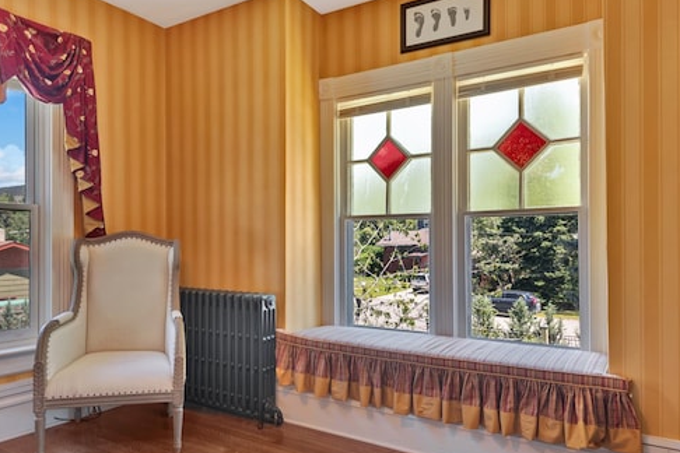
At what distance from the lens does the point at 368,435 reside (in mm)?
2720

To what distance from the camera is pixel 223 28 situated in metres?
3.31

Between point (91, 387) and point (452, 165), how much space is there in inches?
91.5

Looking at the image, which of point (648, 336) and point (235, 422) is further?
point (235, 422)

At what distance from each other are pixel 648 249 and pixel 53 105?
128 inches

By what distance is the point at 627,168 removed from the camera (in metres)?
2.19

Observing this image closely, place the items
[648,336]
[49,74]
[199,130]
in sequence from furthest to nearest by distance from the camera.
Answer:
[199,130], [49,74], [648,336]

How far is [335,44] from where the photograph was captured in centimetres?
335

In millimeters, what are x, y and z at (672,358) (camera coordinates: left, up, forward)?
(-1377, -552, 2097)

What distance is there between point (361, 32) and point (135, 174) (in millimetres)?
1843

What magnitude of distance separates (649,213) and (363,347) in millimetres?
1497

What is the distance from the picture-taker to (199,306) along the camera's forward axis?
3.15 meters

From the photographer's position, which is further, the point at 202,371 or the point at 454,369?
the point at 202,371

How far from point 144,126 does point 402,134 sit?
1833 mm

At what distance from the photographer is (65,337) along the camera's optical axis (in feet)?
8.26

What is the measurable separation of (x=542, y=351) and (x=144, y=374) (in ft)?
6.73

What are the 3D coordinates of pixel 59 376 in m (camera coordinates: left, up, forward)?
(1.42, -0.76, 2.34)

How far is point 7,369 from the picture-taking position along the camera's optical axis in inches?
102

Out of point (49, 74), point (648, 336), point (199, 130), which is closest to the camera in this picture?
point (648, 336)

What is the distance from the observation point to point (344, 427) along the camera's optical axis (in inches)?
110

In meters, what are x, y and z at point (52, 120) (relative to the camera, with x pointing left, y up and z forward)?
(1.76, 0.64, 2.85)

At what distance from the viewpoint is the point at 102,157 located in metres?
3.14

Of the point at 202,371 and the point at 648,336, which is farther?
the point at 202,371
